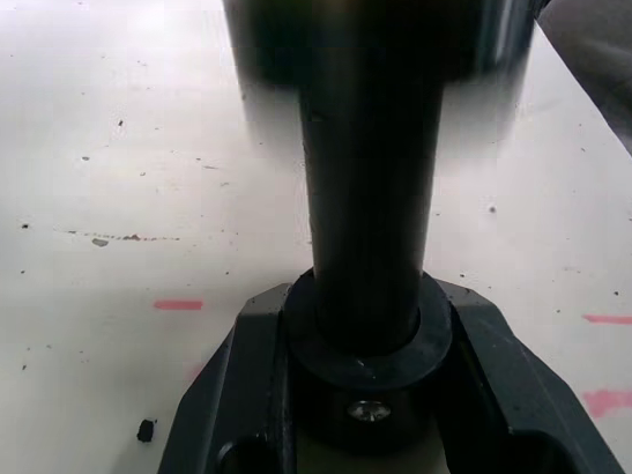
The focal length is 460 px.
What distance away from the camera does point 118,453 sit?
8.5cm

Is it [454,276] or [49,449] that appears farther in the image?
[454,276]

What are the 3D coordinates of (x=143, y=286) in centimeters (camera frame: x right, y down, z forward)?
(-4.3, 1.2, 11.3)

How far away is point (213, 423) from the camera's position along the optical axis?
60 millimetres

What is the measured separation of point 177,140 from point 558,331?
5.10 inches

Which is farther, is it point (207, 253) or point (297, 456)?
point (207, 253)

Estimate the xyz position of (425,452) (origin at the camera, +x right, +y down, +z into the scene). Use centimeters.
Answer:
(2.1, 4.1, 8.4)

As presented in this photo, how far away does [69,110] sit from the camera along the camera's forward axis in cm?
17.3

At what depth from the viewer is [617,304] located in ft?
0.358

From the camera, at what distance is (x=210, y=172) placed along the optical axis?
145mm

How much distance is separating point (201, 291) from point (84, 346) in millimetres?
29

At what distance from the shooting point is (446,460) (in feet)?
0.254

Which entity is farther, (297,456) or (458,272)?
(458,272)

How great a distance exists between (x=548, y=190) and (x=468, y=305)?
0.080m

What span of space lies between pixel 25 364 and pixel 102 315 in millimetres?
18

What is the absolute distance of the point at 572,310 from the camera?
0.354ft

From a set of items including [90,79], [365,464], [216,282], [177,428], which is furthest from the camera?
[90,79]

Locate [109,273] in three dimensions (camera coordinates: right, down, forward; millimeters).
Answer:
(-53, 9, 116)

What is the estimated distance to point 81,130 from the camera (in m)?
0.163

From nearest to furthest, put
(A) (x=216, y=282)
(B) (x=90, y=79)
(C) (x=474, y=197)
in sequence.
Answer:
(A) (x=216, y=282) → (C) (x=474, y=197) → (B) (x=90, y=79)

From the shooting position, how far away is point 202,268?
0.117 meters

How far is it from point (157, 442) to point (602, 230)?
0.125 m

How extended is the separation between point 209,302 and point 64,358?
1.33 inches
